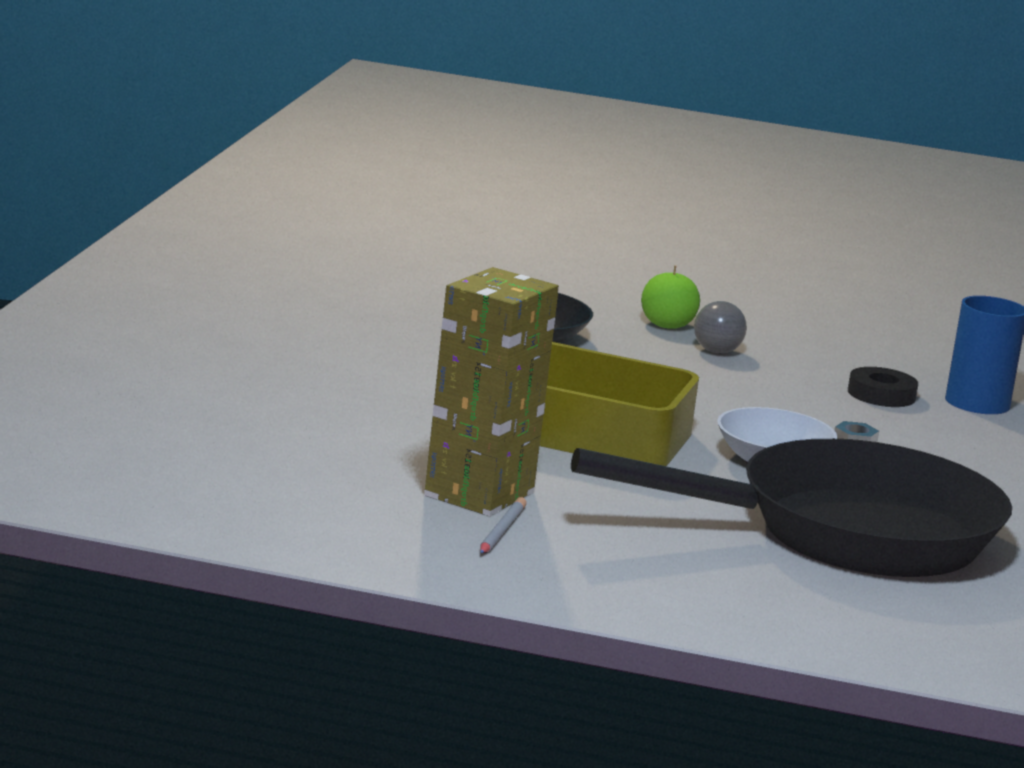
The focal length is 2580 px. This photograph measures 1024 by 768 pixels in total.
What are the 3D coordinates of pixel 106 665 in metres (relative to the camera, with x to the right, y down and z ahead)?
(-0.554, 0.384, 3.519)

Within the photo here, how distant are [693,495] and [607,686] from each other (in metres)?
1.397

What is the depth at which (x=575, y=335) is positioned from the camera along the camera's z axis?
2.778m

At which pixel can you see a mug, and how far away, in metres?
(985, 355), 2.658 metres

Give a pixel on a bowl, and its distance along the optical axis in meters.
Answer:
(767, 428), 2.517 meters

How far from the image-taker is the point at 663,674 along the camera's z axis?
206.2 cm

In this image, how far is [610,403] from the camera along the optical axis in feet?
7.914

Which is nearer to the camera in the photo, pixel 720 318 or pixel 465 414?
pixel 465 414

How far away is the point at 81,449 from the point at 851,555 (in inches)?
27.21

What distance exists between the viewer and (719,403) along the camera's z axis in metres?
2.620

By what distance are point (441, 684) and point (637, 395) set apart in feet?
3.719

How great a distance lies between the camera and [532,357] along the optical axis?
2.260 m

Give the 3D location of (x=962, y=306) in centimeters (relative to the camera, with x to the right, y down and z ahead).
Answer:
(46.7, -8.0, 267.1)

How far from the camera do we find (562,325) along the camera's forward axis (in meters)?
2.776

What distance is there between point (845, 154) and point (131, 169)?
1.662m

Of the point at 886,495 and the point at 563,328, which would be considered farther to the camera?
the point at 563,328

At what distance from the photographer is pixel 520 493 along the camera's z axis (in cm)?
230.9

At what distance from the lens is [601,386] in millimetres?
2549

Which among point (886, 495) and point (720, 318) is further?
point (720, 318)
